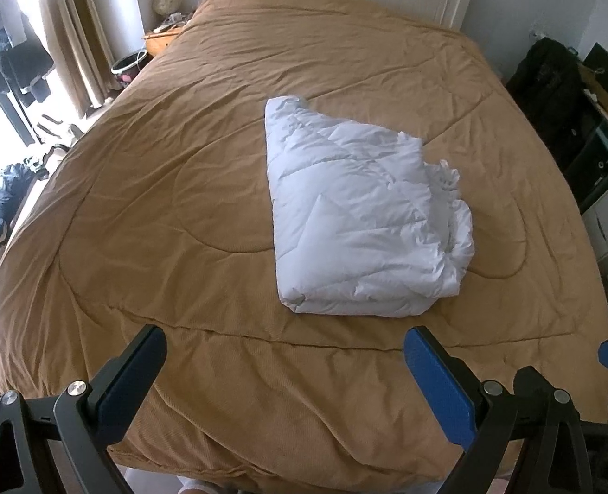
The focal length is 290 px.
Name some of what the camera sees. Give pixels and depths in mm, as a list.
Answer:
- white quilted garment (361, 220): 343 mm
- brown bedspread (180, 211): 436 mm

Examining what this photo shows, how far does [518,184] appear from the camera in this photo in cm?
56.0

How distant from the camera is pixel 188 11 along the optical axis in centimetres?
127.1

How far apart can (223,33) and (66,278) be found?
0.978m

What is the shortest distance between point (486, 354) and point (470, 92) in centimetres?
85.9

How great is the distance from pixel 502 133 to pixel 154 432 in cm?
105.5

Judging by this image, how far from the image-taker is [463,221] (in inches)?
15.15

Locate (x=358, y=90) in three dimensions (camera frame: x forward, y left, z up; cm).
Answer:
(66.0, -15.0, 41.2)

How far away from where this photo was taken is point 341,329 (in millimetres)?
376

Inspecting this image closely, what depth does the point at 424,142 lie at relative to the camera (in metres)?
0.580

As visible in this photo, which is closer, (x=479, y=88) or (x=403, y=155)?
(x=403, y=155)

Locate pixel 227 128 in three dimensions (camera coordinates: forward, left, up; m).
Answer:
(0.543, 0.157, 0.249)

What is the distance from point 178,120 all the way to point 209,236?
0.315 m

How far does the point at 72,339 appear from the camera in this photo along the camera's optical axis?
0.959ft

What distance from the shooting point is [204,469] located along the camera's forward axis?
0.842ft

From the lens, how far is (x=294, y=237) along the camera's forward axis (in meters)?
0.355

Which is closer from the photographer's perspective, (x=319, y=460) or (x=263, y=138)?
(x=319, y=460)

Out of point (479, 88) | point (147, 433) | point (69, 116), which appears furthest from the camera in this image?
point (69, 116)
